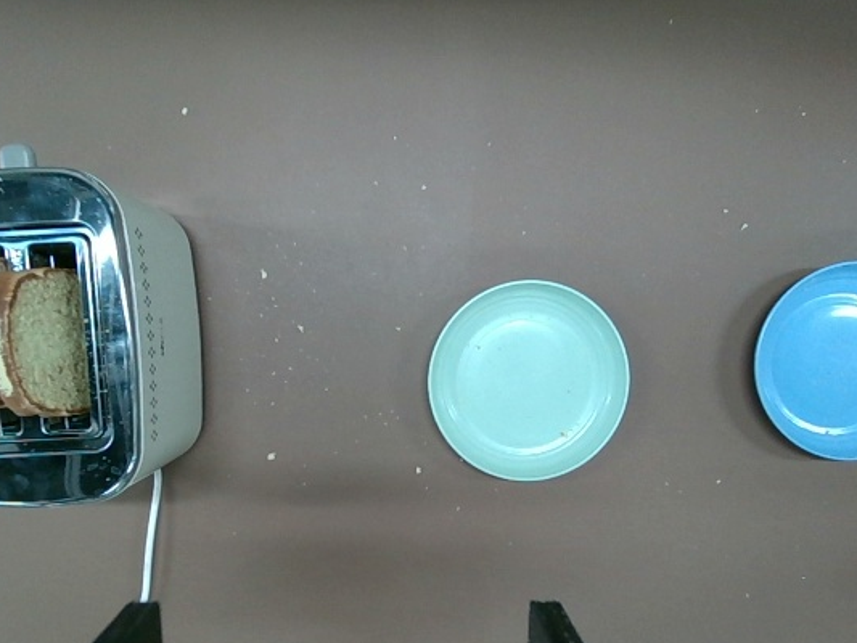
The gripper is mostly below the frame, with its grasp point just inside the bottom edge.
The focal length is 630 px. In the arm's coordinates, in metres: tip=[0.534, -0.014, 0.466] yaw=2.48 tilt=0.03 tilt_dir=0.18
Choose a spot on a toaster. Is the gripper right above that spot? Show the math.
Toaster: at (29, 214)
Going straight down, the gripper lands at: (384, 389)
Error right in the picture: about -0.248 m
Error up in the picture: about 0.153 m
Picture right, in the arm's axes = (cos(yaw), sin(yaw)) = (cos(2.48), sin(2.48)) = (-0.789, 0.614)
Picture up, in the arm's axes = (-sin(yaw), cos(yaw)) = (-0.614, -0.789)
Move = error right * picture right + error up * picture up = -0.248 * (-0.789, 0.614) + 0.153 * (-0.614, -0.789) = (0.102, -0.273) m
New position = tip + move = (0.534, -0.014) + (0.102, -0.273) = (0.636, -0.287) m
Distance to move = sqrt(0.102^2 + (-0.273)^2) = 0.291 m
Lined up (within 0.02 m)? 0.291 >= 0.02, so no
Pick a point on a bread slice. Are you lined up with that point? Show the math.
Bread slice: at (32, 306)
Going straight down, the gripper lands at: (384, 389)
Error right in the picture: about -0.237 m
Error up in the picture: about 0.088 m
Picture right, in the arm's axes = (cos(yaw), sin(yaw)) = (cos(2.48), sin(2.48)) = (-0.789, 0.614)
Picture up, in the arm's axes = (-sin(yaw), cos(yaw)) = (-0.614, -0.789)
Move = error right * picture right + error up * picture up = -0.237 * (-0.789, 0.614) + 0.088 * (-0.614, -0.789) = (0.133, -0.215) m
New position = tip + move = (0.534, -0.014) + (0.133, -0.215) = (0.667, -0.229) m
Distance to move = sqrt(0.133^2 + (-0.215)^2) = 0.253 m
Lined up (within 0.02 m)? 0.253 >= 0.02, so no
